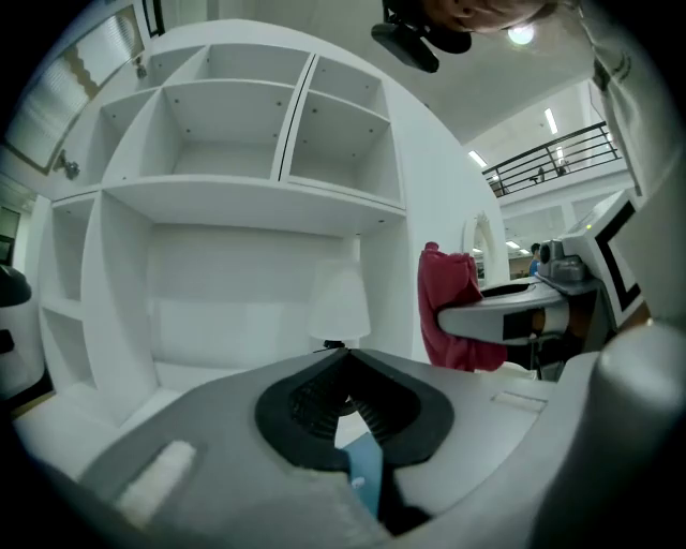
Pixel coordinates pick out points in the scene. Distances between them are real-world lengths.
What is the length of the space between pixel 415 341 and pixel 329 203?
34.8cm

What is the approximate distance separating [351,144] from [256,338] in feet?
2.234

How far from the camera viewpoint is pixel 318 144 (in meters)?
0.450

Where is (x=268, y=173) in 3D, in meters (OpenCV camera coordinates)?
(-0.237, -0.314, 0.436)

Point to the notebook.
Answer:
(366, 484)

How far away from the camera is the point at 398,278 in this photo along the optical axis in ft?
1.223

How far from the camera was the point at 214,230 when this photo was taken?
0.383 meters

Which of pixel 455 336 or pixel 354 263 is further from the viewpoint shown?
pixel 354 263

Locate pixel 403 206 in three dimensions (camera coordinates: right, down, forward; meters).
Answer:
(0.133, -0.148, 0.333)

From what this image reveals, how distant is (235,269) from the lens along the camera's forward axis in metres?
0.410

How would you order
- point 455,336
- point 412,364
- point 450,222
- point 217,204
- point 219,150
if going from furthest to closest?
point 450,222, point 219,150, point 217,204, point 455,336, point 412,364

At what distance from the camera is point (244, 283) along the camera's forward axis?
42.0cm

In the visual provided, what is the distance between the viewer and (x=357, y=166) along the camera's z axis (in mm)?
540

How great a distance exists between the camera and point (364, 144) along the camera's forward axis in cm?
44.9

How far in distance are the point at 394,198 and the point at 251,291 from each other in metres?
0.456

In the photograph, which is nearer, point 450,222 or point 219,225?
point 219,225

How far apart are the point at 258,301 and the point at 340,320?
0.874 feet

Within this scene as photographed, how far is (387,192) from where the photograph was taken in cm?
38.6
